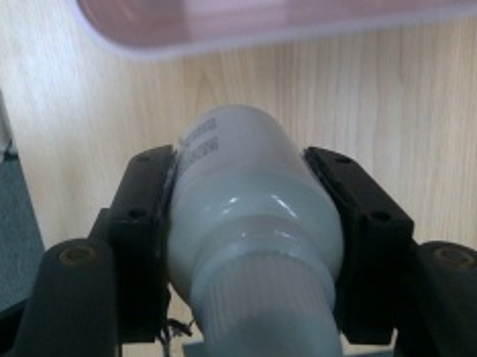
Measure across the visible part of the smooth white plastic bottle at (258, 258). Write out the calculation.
Real size ≈ 3.0 cm
Endpoints: (168, 258), (341, 258)
Size in the image = 341 − 168 = 173 px
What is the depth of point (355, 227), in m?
0.077
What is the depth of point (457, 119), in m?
0.301
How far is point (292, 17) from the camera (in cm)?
27.0
